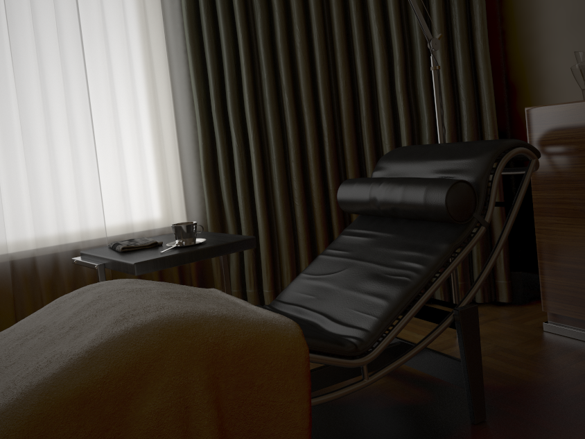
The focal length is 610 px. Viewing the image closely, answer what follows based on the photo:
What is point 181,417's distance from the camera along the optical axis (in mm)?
1337

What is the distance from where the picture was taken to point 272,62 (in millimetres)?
3042

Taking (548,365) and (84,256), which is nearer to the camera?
(548,365)

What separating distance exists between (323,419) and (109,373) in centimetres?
87

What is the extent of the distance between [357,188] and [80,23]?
1.72 meters

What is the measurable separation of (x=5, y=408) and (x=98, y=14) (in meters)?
2.30

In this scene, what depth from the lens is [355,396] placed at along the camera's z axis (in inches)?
82.2

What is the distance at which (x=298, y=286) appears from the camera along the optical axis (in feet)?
6.88

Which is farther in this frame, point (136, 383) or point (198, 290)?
point (198, 290)

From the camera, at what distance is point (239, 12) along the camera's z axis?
9.86 ft

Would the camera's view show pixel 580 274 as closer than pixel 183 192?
Yes

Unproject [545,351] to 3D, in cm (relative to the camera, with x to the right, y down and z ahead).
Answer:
(93, 48, 230)

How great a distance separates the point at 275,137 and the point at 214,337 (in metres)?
1.80

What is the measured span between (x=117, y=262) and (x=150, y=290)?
1.78 ft

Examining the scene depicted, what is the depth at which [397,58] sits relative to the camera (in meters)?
2.89

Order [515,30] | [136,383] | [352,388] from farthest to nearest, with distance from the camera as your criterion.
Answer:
[515,30]
[352,388]
[136,383]

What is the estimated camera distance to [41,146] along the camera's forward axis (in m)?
2.91

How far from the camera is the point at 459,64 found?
2.81 metres

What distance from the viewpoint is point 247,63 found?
3.04 metres

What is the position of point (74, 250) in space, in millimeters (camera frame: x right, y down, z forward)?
(-1079, 154, 3031)

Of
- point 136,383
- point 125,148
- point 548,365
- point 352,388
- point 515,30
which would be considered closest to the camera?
point 136,383

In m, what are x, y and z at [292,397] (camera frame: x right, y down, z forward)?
(0.00, 0.42, 1.48)

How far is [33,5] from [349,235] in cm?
190
